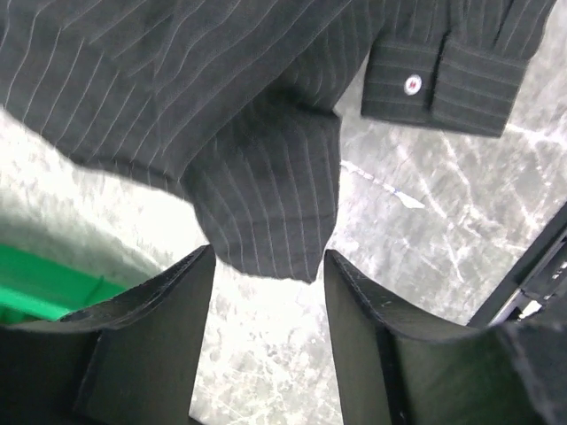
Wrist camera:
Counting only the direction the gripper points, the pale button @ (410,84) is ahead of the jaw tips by 14.1cm.
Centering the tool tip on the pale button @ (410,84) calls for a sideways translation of 9.3cm right.
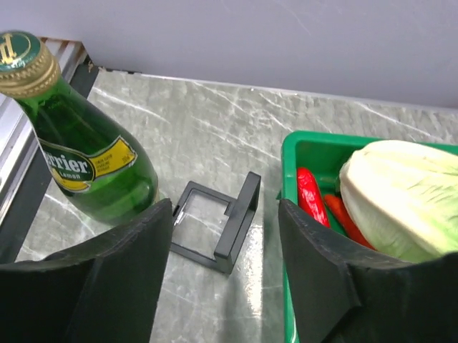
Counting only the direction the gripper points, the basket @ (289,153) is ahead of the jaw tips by 8.9cm.
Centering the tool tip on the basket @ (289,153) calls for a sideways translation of 5.3cm right.
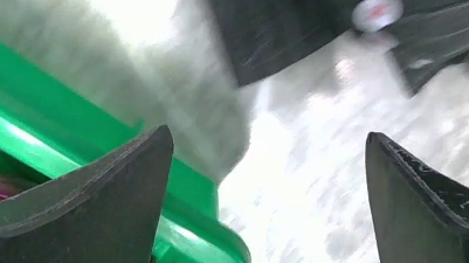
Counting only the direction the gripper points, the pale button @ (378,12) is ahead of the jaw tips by 3.2cm.
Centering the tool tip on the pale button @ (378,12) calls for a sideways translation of 3.6cm right.
